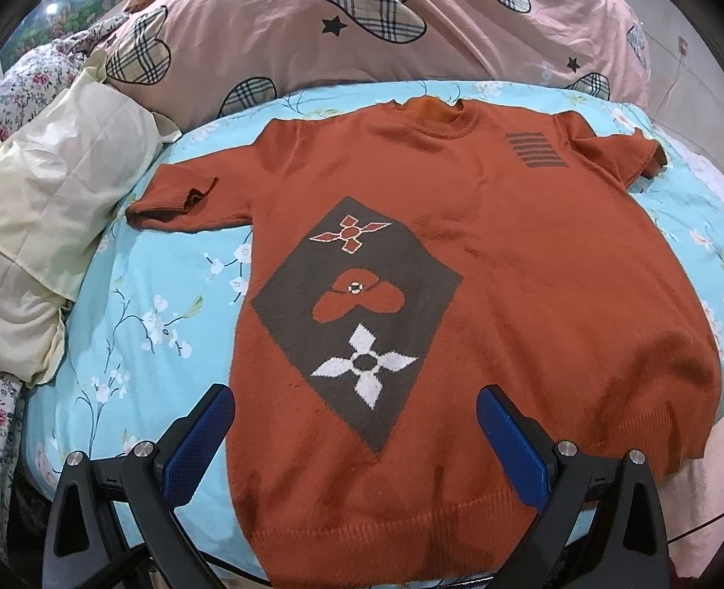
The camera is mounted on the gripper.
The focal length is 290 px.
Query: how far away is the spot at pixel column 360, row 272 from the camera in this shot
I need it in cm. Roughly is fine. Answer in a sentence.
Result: Looking through the camera, the spot at pixel column 360, row 272 is about 24 cm away.
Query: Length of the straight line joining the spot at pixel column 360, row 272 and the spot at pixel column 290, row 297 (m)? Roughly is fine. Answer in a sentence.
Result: Between the spot at pixel column 360, row 272 and the spot at pixel column 290, row 297, the distance is 0.06 m.
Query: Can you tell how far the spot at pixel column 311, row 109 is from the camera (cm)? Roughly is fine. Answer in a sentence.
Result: Measured from the camera, the spot at pixel column 311, row 109 is 44 cm away.
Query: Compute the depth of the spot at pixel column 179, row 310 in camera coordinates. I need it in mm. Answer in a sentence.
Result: The z-distance from the camera to the spot at pixel column 179, row 310 is 244 mm.
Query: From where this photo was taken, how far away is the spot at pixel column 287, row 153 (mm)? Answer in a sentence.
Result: The z-distance from the camera to the spot at pixel column 287, row 153 is 358 mm.
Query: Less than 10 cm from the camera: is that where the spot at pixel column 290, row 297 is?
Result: Nope.
